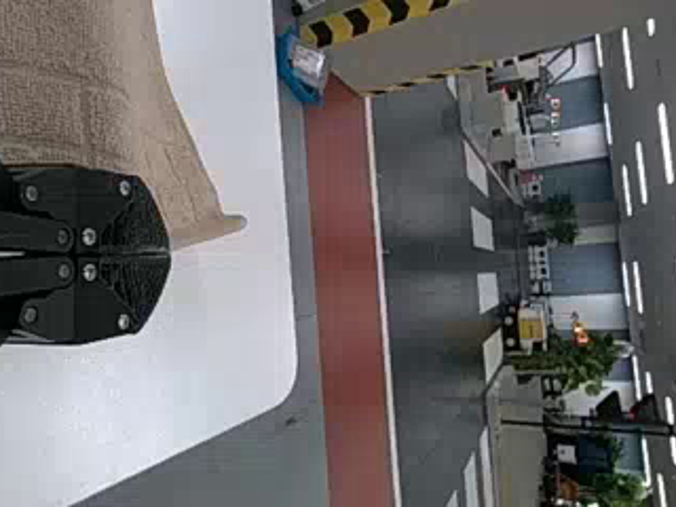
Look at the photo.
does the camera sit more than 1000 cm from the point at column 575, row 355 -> No
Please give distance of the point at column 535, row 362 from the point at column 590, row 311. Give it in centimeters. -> ~630.0 cm
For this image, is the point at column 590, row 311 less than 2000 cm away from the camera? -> Yes
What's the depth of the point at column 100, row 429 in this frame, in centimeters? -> ~25.7 cm
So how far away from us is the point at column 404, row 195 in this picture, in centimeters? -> ~364.1 cm
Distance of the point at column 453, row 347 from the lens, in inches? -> ~181.7 in
